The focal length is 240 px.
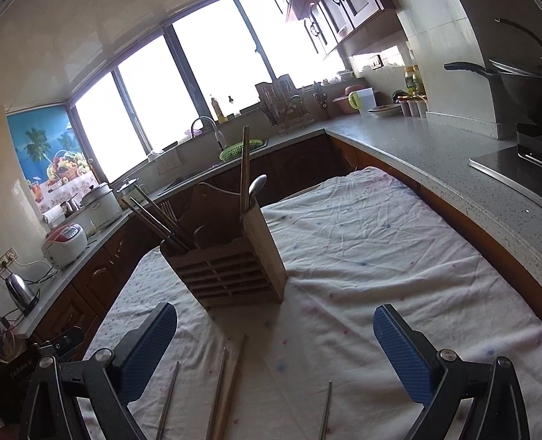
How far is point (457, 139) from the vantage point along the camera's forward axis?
43.9 cm

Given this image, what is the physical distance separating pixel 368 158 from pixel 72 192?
2.136 metres

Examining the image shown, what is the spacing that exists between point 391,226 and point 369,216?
2.21 inches

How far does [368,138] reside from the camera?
2.229 feet

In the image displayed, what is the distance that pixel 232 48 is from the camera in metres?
1.531

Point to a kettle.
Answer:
[20,291]

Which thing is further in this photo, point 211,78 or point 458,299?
point 211,78

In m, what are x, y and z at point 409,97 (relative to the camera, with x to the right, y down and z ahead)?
(0.552, -0.504, 0.747)

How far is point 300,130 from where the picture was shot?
1.473m

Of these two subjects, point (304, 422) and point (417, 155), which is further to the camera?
point (417, 155)

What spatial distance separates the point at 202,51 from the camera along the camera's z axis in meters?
1.505

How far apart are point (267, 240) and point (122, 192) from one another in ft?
5.166

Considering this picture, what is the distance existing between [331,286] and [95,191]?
1.599 m

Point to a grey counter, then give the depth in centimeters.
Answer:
(442, 163), 36.0 centimeters

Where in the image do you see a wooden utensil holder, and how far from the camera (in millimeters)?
[235, 264], 292 millimeters

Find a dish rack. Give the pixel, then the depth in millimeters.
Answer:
(287, 109), 1579 millimeters

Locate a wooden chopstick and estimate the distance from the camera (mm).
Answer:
(229, 403), 192 mm

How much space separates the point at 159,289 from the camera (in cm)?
46.0

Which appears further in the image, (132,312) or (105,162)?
(105,162)

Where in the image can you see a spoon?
[258,184]

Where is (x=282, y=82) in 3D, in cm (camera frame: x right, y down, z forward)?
(8.5, -100.2, 152.1)

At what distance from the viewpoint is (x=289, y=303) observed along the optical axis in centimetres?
30.3

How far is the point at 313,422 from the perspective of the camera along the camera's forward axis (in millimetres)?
151
